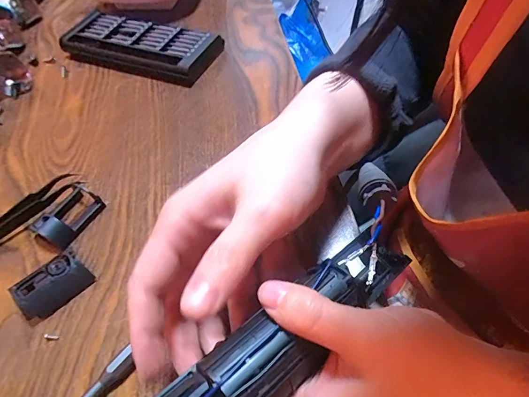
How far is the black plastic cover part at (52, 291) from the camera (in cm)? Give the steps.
Endpoints: (19, 309), (84, 265)
Real size ≈ 5.1 cm
Size in pixels = √((84 − 19)² + (309 − 265)²) = 78 px
Focal length ≈ 360 px
Distance = focal length × real size / size in pixels = 360 × 5.1 / 78 = 23.5 cm
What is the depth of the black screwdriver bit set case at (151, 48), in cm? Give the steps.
Endpoints: (65, 32), (214, 61)
Real size ≈ 15.4 cm
Size in pixels = √((214 − 65)² + (61 − 32)²) = 152 px
Distance = focal length × real size / size in pixels = 360 × 15.4 / 152 = 36.5 cm
